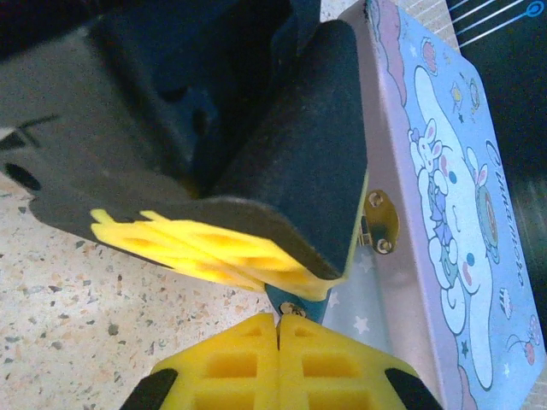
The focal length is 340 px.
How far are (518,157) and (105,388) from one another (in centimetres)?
53.7

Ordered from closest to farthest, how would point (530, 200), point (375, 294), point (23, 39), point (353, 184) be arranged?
point (23, 39), point (353, 184), point (375, 294), point (530, 200)

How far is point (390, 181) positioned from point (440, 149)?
0.042 meters

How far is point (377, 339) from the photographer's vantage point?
0.112 m

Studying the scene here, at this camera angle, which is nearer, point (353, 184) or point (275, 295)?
point (353, 184)

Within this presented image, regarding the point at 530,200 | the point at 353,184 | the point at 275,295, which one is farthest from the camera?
the point at 530,200

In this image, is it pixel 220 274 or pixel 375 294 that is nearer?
pixel 220 274

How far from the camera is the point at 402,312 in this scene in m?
0.106

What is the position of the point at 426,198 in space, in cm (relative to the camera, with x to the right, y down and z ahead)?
(5.4, -0.4, 11.9)

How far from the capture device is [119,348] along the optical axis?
0.365 ft

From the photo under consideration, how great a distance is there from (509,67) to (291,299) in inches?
20.32

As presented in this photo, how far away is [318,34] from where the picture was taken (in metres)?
0.067

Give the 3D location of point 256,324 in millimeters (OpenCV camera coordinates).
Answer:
(-5, 29, 84)

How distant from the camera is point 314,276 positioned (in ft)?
0.213

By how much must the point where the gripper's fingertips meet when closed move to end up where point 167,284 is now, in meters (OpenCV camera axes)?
(-0.042, -0.006, 0.034)

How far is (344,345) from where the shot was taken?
7.3cm

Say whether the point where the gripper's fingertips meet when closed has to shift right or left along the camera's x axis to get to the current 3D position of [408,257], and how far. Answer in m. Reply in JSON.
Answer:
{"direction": "right", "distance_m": 0.041}

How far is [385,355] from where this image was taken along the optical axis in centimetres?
6.8

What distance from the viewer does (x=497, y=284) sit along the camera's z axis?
0.149 m

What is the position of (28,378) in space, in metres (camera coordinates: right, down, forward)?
(-0.070, 0.049, 0.095)

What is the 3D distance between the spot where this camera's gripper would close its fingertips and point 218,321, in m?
0.052

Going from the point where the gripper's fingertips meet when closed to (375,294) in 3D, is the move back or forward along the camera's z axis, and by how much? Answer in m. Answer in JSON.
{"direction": "forward", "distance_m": 0.019}

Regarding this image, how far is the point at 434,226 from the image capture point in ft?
0.389

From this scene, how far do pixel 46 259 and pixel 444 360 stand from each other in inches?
5.08

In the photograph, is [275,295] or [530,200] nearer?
[275,295]

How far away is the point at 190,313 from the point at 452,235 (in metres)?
0.106

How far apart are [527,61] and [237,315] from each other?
508 mm
